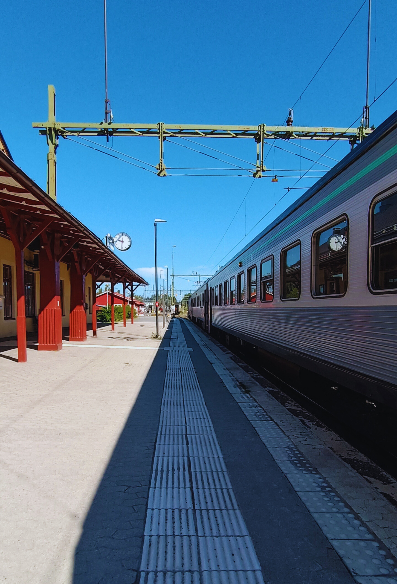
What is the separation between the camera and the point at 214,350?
488 inches

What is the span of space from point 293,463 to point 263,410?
1.75 metres

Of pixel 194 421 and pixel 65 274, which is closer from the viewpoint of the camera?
pixel 194 421

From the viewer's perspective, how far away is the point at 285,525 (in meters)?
2.43

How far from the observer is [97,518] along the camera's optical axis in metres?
2.50

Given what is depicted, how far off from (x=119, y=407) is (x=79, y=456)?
1.69m

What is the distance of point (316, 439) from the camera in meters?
4.01

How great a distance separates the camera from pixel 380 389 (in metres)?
3.06

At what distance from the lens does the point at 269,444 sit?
3826 millimetres

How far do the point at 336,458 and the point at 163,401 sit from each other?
2.85 m

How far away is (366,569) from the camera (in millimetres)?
2041

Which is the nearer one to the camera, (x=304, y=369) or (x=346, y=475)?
(x=346, y=475)

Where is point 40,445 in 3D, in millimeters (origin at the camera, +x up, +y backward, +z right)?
(-1620, -3725, -1667)

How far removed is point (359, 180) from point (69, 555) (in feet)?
12.7

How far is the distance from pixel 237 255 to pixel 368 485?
7972 mm

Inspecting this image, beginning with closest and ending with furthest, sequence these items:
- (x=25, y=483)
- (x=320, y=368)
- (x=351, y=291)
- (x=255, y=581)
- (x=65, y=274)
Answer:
1. (x=255, y=581)
2. (x=25, y=483)
3. (x=351, y=291)
4. (x=320, y=368)
5. (x=65, y=274)

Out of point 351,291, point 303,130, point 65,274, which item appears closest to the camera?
point 351,291

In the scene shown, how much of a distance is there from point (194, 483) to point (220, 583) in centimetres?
110

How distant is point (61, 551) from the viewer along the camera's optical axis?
7.11 ft

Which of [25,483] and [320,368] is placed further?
[320,368]

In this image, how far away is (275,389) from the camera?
6523 mm

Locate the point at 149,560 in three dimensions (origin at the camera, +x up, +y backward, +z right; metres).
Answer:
(-1.60, -2.10, -0.29)

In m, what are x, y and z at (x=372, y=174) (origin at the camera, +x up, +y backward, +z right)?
(1.10, -3.30, 1.63)
